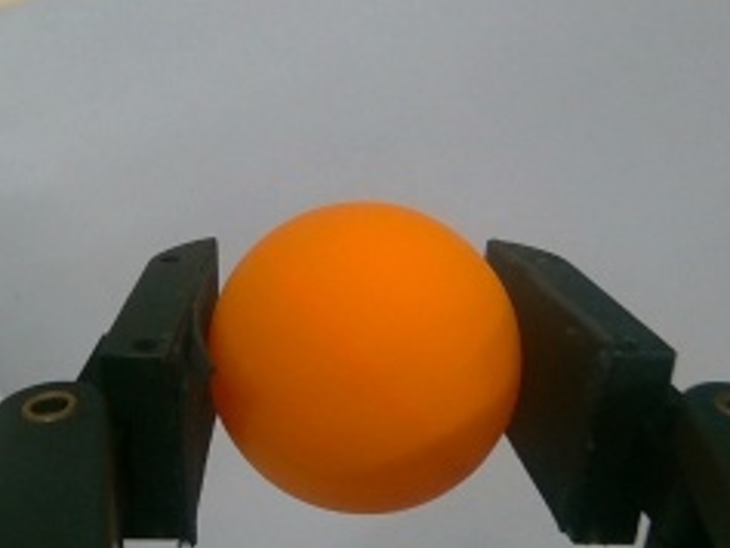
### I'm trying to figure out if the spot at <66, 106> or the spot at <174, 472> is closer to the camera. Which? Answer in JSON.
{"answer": "spot at <174, 472>"}

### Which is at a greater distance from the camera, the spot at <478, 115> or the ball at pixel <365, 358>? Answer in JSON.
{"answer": "spot at <478, 115>"}

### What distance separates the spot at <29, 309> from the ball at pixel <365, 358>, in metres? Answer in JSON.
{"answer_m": 0.204}

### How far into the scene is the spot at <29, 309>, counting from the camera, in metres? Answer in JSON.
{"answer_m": 0.241}

